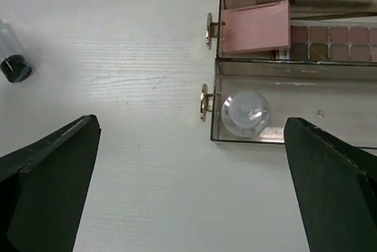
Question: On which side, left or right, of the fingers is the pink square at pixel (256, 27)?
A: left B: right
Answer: B

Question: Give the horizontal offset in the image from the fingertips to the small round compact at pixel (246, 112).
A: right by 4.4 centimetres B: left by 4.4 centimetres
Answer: A

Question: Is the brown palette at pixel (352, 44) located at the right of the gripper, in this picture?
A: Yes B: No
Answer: A

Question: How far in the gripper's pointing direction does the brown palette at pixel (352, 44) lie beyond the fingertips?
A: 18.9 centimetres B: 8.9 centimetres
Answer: A

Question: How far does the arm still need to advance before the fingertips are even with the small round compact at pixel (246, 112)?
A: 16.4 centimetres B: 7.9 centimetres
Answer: B

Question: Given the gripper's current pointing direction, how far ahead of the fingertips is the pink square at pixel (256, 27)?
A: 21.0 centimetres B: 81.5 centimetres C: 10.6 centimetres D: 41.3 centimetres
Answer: A

